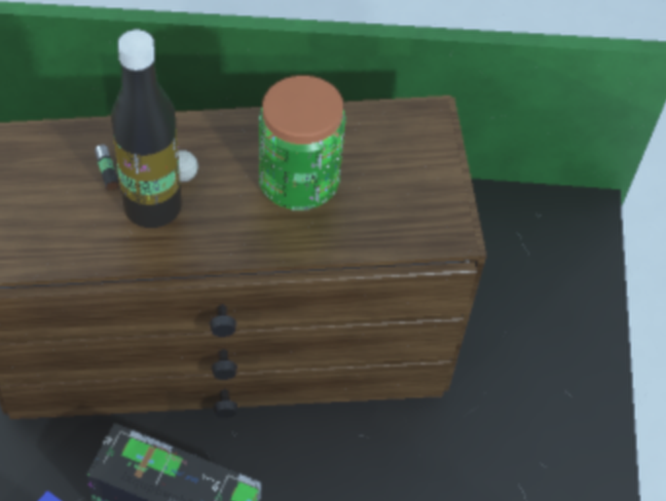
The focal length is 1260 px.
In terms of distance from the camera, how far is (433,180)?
4.288 ft

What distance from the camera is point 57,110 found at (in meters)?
1.594

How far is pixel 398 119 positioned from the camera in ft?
4.431

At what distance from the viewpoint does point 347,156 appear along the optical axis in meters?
1.319

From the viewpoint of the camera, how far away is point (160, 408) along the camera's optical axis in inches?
56.20

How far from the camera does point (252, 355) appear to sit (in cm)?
134.9

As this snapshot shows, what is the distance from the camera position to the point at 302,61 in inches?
59.05

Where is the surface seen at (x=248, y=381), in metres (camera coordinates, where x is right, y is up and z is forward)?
(-0.093, -0.145, 1.394)

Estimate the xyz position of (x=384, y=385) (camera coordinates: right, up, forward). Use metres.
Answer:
(0.057, -0.151, 1.432)

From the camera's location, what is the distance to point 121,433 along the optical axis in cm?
131.5

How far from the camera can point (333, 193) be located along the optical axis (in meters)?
1.282
